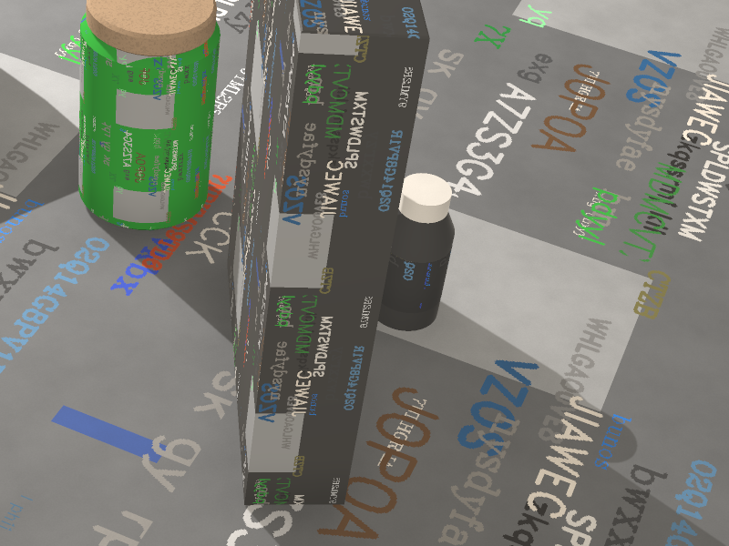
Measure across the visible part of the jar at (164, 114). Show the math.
True size ≈ 8.0 cm
Endpoints: (79, 113), (213, 115)
Size in the image = √((213 - 79)² + (115 - 113)²) = 134 px
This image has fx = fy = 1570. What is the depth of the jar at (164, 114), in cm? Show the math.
Distance from the camera = focal length × true size / size in the image = 1570 × 8.0 / 134 = 93.7 cm
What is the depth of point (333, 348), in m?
0.76
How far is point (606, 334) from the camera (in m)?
0.97
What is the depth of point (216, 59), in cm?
93.8
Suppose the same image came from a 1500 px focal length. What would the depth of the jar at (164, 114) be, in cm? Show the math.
Distance from the camera = focal length × true size / size in the image = 1500 × 8.0 / 134 = 89.6 cm
